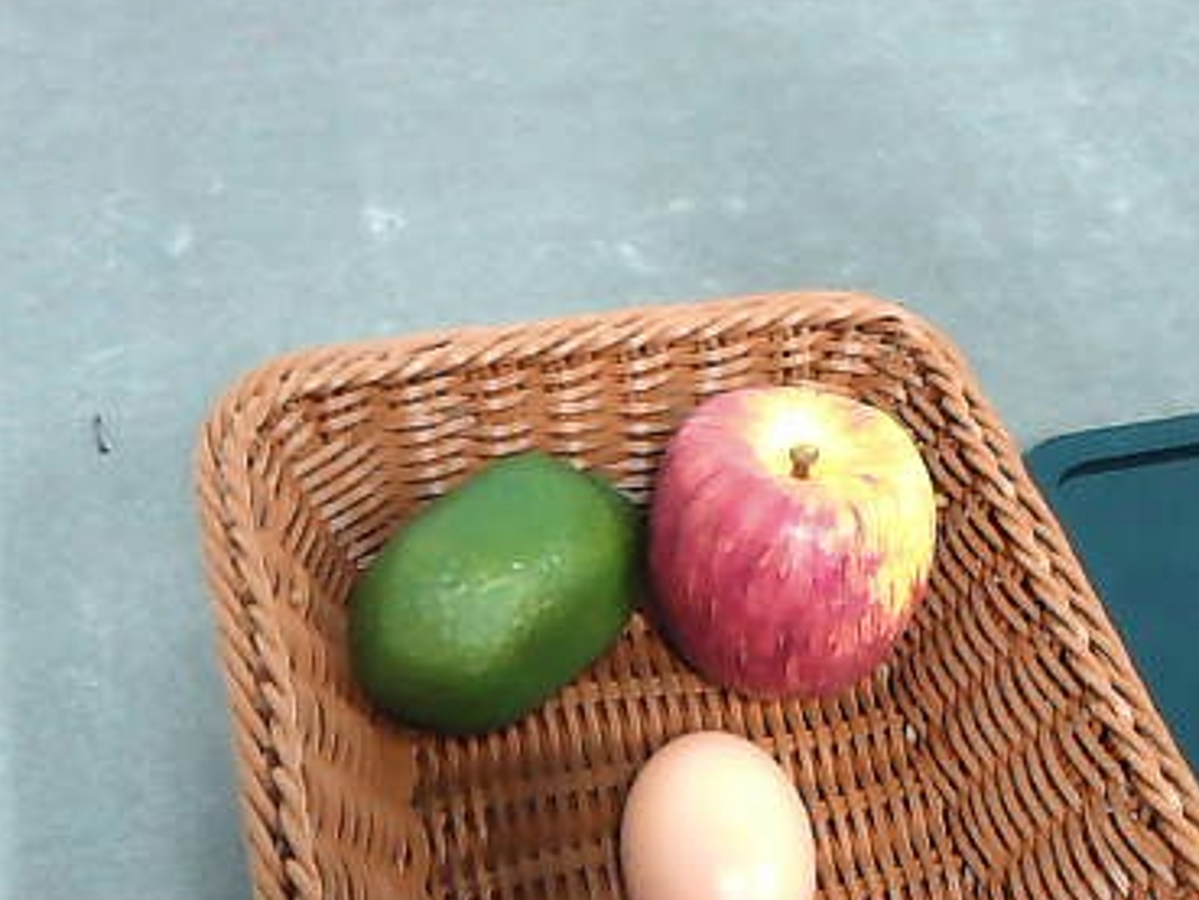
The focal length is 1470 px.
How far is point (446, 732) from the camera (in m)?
0.355
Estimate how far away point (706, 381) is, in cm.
40.1
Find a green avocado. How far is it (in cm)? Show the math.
Location: (508, 583)
Opposite edges: (372, 694), (620, 495)
Apparent size = sqrt((620 - 372)**2 + (694 - 495)**2) = 318 px
True size ~ 7.7 cm
Depth = focal length * true size / apparent size = 1470 * 7.7 / 318 = 35.6 cm
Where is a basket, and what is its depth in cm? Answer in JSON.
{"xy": [1008, 810], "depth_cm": 35.4}
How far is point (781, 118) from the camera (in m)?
0.551
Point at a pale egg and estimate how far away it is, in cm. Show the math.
Location: (719, 849)
Opposite edges: (622, 857), (813, 857)
Apparent size = 813 - 622 = 191 px
True size ~ 4.3 cm
Depth = focal length * true size / apparent size = 1470 * 4.3 / 191 = 33.1 cm
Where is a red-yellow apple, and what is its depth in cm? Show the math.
Location: (791, 511)
Opposite edges: (792, 388), (792, 693)
Apparent size = 693 - 388 = 305 px
True size ~ 7.5 cm
Depth = focal length * true size / apparent size = 1470 * 7.5 / 305 = 36.1 cm
